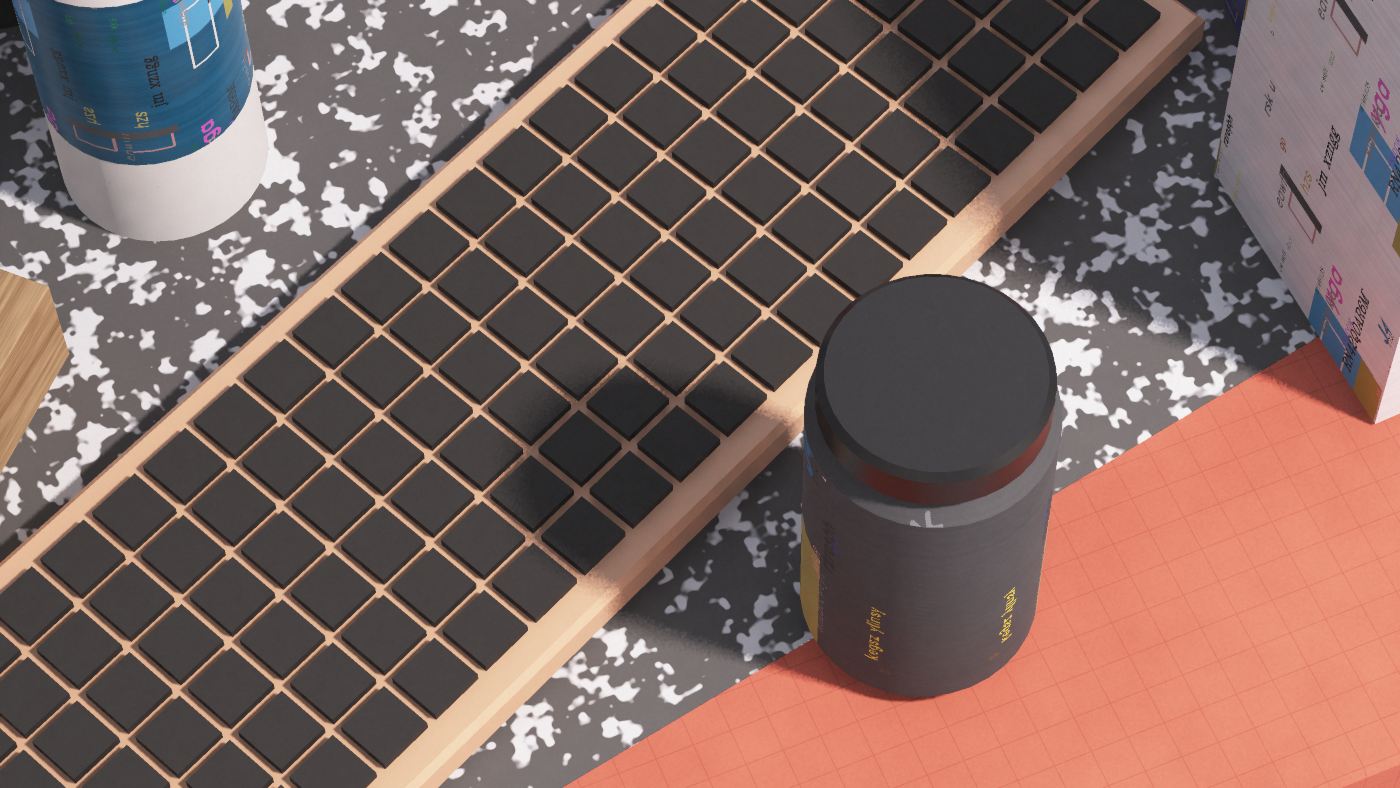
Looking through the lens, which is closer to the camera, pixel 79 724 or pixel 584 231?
pixel 79 724

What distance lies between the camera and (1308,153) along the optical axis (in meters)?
1.042

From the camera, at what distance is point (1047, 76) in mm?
1112

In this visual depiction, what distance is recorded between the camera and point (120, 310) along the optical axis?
3.598 ft

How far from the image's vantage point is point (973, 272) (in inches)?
43.29

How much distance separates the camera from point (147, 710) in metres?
1.016

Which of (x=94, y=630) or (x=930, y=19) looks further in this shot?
(x=930, y=19)

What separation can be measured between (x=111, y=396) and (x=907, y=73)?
0.244 m

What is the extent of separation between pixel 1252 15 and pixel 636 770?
0.261 metres

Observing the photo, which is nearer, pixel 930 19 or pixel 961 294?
pixel 961 294

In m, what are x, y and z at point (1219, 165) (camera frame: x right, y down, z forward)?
(0.149, -0.065, 1.108)

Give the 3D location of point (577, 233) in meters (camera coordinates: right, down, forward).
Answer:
(-0.034, -0.045, 1.091)

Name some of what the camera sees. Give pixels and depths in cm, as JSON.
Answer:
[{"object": "keyboard", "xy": [533, 384], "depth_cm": 106.4}]

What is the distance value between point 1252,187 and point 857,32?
4.84 inches

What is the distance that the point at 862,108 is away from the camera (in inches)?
43.59

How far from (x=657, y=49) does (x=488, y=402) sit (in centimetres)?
12.4

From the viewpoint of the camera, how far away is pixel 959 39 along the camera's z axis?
1.121 m

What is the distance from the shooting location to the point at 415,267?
108.4 centimetres
